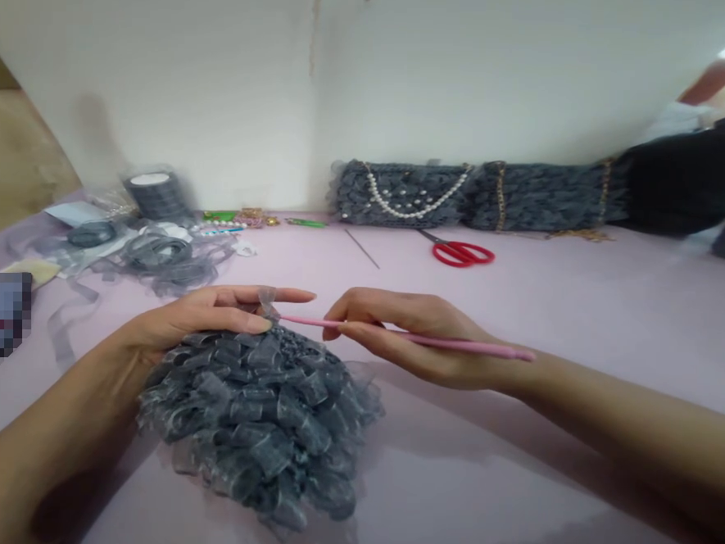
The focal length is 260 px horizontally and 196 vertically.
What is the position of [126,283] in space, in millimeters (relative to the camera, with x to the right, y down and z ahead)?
(-343, 22, 289)

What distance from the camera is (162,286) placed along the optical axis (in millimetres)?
286

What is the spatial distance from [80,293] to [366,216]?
1.681ft

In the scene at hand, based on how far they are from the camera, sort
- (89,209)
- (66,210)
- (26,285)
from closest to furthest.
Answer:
(26,285)
(66,210)
(89,209)

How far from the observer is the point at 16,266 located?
0.23 m

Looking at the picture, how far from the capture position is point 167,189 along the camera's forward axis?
37.4 cm

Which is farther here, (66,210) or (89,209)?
(89,209)

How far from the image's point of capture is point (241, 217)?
0.47 metres

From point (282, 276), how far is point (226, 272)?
3.54 inches

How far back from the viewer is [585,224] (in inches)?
24.28

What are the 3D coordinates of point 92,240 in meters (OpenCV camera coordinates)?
(-0.469, -0.078, 0.322)

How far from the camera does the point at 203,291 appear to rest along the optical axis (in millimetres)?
178

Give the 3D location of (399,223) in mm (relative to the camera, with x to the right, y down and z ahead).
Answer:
(62, -123, 550)

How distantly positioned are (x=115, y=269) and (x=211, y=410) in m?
0.37

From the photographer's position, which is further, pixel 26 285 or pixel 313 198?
pixel 313 198

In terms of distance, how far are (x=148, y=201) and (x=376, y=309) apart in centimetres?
47.7

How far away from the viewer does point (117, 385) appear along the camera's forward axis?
130 mm

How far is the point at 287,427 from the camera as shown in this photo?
0.13 metres

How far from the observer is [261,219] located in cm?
47.9

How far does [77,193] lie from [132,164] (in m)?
0.17

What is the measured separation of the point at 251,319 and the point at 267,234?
34.9 cm

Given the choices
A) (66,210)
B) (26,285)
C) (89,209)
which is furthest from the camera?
(89,209)
